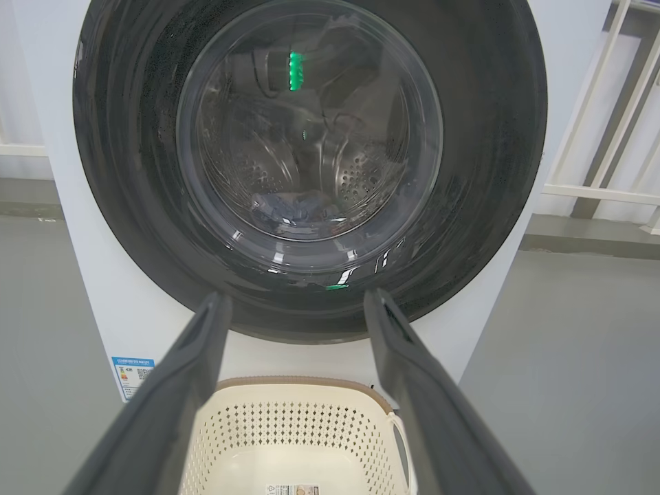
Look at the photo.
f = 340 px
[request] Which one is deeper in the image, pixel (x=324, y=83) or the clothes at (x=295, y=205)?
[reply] The clothes at (x=295, y=205).
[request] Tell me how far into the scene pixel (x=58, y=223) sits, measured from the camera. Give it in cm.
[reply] Approximately 96.8 centimetres.
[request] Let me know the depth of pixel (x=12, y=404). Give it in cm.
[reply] Approximately 51.0 centimetres.
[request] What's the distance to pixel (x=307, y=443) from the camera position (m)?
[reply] Approximately 0.524 metres.
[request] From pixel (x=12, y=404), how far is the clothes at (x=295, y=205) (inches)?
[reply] Approximately 23.2 inches.
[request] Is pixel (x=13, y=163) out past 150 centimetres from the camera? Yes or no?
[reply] No.
